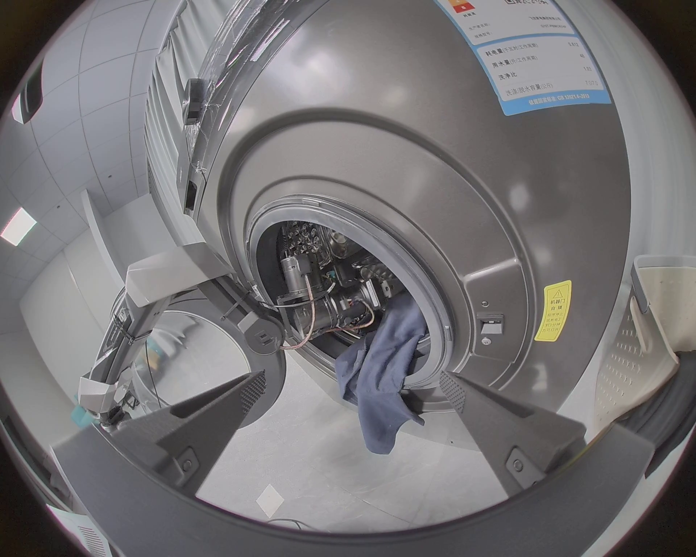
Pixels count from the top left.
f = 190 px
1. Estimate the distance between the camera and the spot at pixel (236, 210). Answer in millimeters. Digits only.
237
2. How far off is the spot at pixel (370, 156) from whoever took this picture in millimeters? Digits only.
108
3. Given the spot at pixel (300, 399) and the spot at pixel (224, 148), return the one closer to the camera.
spot at pixel (224, 148)
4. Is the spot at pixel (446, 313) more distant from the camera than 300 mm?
No
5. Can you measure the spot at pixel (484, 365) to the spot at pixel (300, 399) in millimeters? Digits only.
769
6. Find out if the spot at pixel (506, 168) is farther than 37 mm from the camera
Yes
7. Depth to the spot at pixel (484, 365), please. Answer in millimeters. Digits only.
153
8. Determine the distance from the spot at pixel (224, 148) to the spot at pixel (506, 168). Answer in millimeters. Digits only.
248
